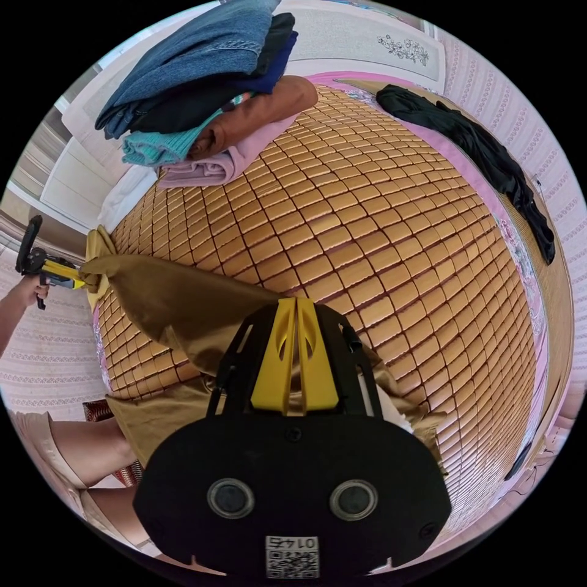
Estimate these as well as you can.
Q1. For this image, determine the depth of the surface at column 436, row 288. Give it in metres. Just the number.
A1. 0.194

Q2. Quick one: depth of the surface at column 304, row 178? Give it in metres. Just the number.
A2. 0.252

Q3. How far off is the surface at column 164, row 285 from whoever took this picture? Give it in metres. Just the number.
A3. 0.241

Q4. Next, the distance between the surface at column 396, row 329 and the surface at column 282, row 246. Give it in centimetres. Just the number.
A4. 18.9

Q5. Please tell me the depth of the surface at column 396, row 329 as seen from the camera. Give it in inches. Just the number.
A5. 7.6

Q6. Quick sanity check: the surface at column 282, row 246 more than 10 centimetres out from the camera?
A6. Yes.

